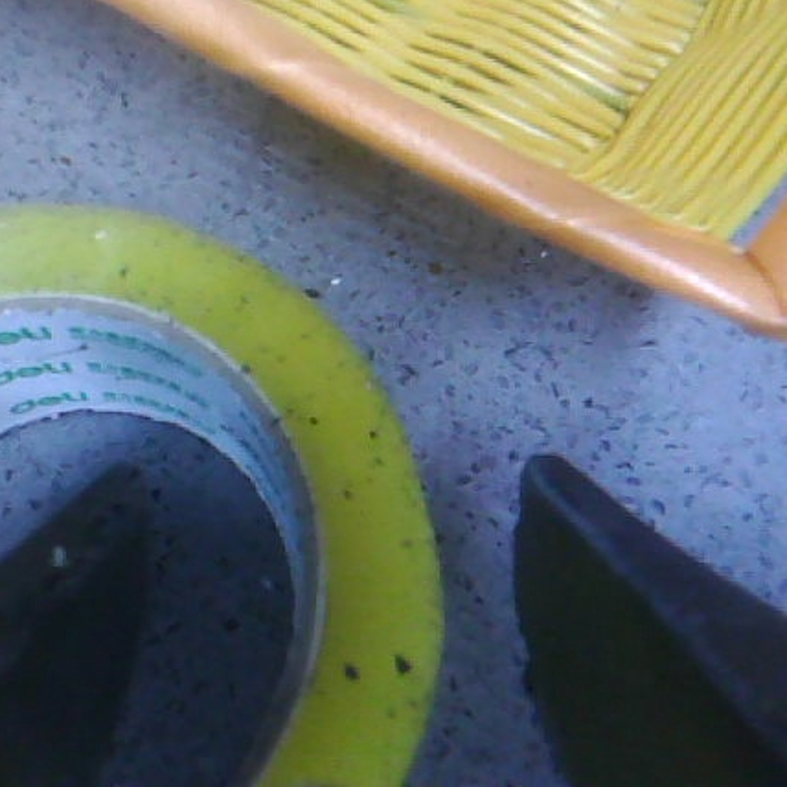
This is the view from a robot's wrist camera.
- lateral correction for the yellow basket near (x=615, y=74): Right
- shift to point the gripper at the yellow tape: Right by 0.3 cm / down by 1.2 cm
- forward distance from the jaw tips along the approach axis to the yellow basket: 11.2 cm
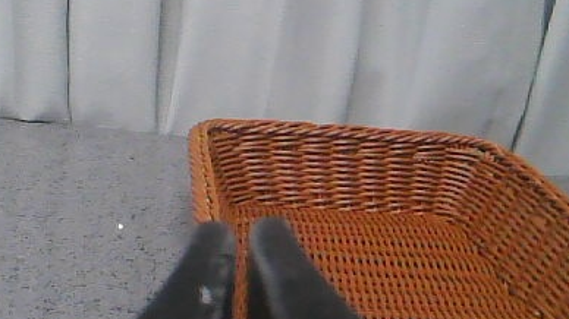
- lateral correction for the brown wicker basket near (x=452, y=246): Right
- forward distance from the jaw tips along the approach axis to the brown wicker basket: 33.2 cm
